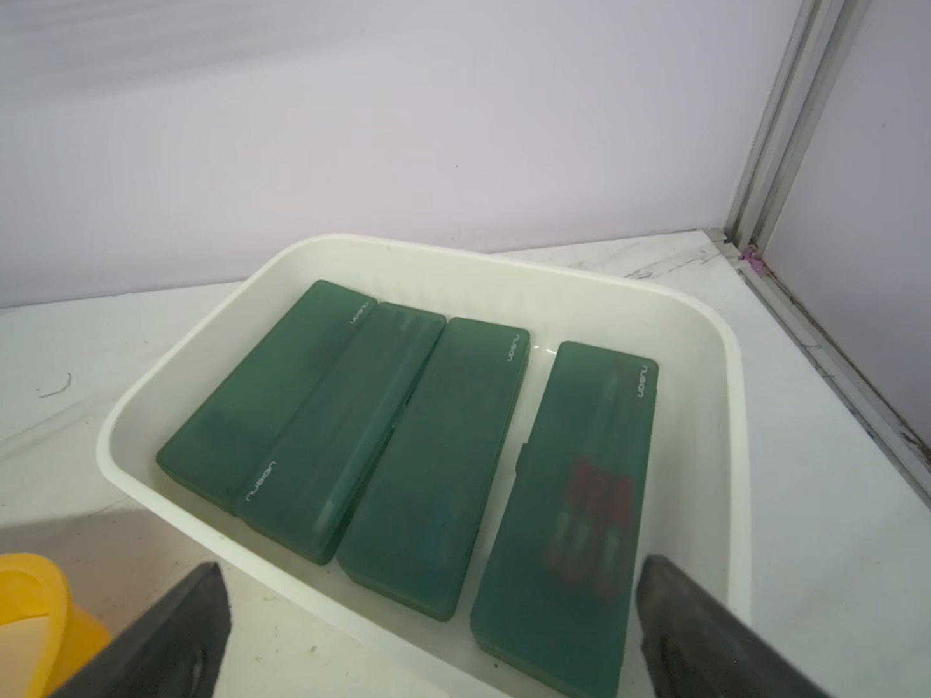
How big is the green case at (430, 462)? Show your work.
True span ~ 19.6 cm
Endpoints: (392, 597), (472, 320)
Apparent span = sqrt((472 - 392)**2 + (597 - 320)**2) = 288 px
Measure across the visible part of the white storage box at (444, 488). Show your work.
True span ~ 25.3 cm
Endpoints: (357, 638), (572, 270)
Apparent span = sqrt((572 - 357)**2 + (638 - 270)**2) = 426 px
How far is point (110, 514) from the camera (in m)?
0.310
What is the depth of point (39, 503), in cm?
32.3
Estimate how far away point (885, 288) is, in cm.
33.0
